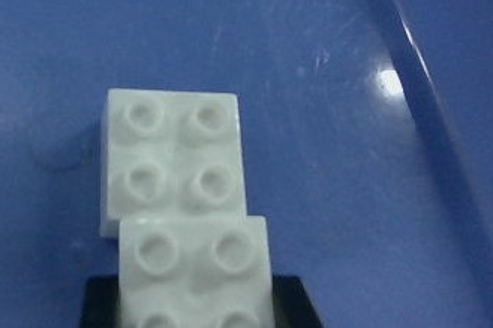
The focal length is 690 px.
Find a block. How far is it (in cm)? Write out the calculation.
Pixel: (194, 274)
Edges: (120, 298), (270, 295)
Span in the image = sqrt((270 - 120)^2 + (298 - 295)^2) = 150 px
True span ≈ 3.1 cm
Distance = focal length * true span / span in the image = 690 * 3.1 / 150 = 14.3 cm
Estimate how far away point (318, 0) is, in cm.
20.9
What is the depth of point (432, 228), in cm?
18.1
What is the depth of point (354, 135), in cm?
19.0
